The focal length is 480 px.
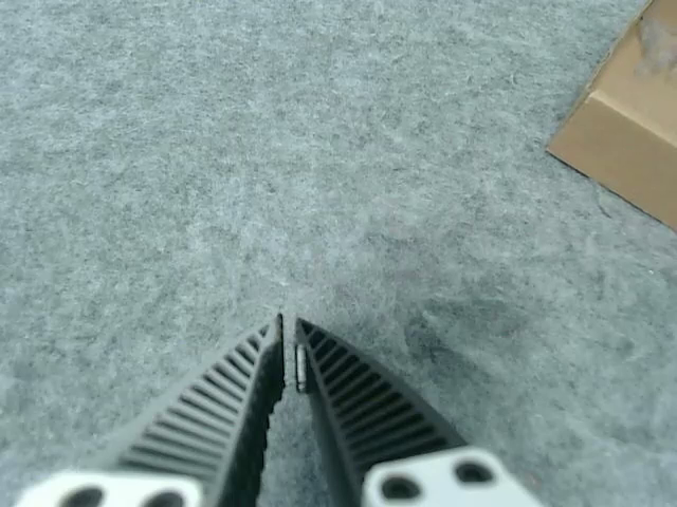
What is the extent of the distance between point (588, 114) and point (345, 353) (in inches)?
6.17

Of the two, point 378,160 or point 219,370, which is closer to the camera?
point 219,370

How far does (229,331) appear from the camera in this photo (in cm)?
17.3

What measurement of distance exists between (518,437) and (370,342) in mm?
64

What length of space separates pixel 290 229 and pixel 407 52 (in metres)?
0.114

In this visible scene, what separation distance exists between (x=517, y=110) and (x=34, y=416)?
0.238 meters

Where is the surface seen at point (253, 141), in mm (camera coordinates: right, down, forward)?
(-33, -48, 207)

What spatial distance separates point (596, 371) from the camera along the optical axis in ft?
0.623

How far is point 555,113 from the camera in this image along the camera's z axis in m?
0.239

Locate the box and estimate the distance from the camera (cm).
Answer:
(635, 137), 19.7 cm

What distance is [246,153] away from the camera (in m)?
0.204

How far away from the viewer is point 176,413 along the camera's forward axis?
0.091 metres

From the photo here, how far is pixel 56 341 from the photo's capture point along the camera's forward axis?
166 millimetres

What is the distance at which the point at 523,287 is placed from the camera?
0.197m

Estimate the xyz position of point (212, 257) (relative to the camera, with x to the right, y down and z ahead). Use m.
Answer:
(-0.045, 0.002, 0.184)

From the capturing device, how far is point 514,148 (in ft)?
0.740

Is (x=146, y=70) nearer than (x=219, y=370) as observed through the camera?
No
